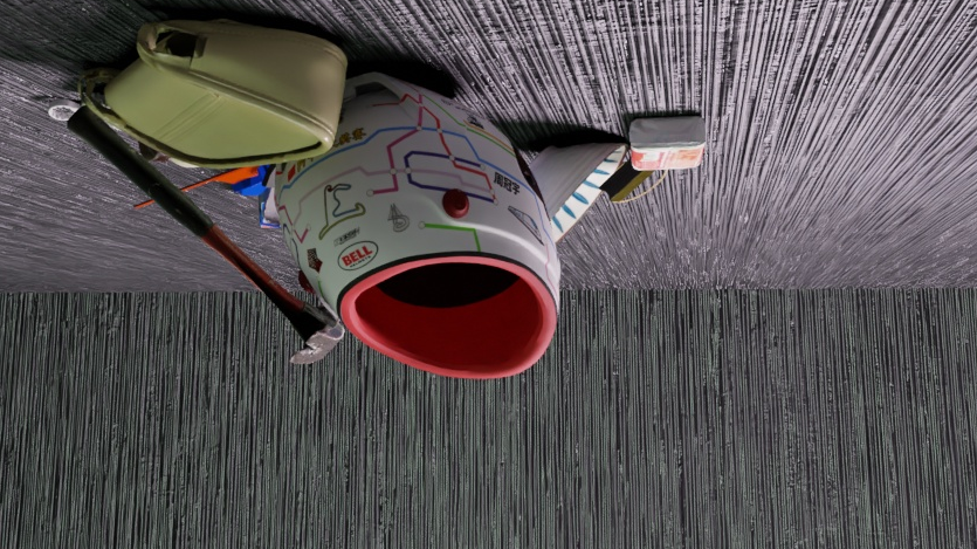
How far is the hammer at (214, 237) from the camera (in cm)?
99.9
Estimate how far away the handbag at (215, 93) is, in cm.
93.0
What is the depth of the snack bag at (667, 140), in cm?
116.9
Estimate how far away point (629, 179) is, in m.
1.304
